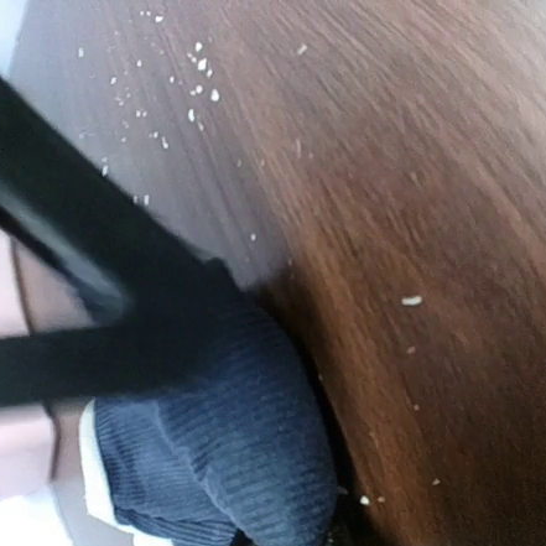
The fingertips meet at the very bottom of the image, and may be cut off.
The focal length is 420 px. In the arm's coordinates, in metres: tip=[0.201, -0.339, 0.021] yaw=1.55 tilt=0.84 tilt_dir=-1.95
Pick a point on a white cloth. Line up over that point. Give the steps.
White cloth: pixel (97, 489)
Going straight down, the gripper lands at: (327, 505)
Offset right in the image ≈ -0.084 m
Offset up in the image ≈ -0.025 m, ignoring height (the point only appears above the landing spot because of the viewpoint)
Image right, in the arm's axes = (cos(yaw), sin(yaw)) = (cos(1.55), sin(1.55)) = (0.021, 1.000)
Image up, in the arm's axes = (-sin(yaw), cos(yaw)) = (-1.000, 0.021)
Move = offset right × image right + offset up × image up = -0.084 × (0.021, 1.000) + (-0.025) × (-1.000, 0.021) = (0.023, -0.085) m
Goal = tip + move = (0.201, -0.339) + (0.023, -0.085) = (0.224, -0.424) m
Distance to move = √(0.023² + (-0.085)²) = 0.088 m
Lined up to begin with (within 0.02 m)? 0.088 ≥ 0.02, so no
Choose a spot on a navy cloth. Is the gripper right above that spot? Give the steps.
Navy cloth: pixel (212, 455)
Going straight down, the gripper lands at: (327, 505)
Offset right in the image ≈ 0.000 m
Offset up in the image ≈ 0.028 m
Image right, in the arm's axes = (cos(yaw), sin(yaw)) = (cos(1.55), sin(1.55)) = (0.021, 1.000)
Image up, in the arm's axes = (-sin(yaw), cos(yaw)) = (-1.000, 0.021)
Move = offset right × image right + offset up × image up = 0.000 × (0.021, 1.000) + 0.028 × (-1.000, 0.021) = (-0.028, 0.001) m
Goal = tip + move = (0.201, -0.339) + (-0.028, 0.001) = (0.173, -0.338) m
Distance to move = √((-0.028)² + 0.001²) = 0.028 m
Lined up (within 0.02 m)? 0.028 ≥ 0.02, so no
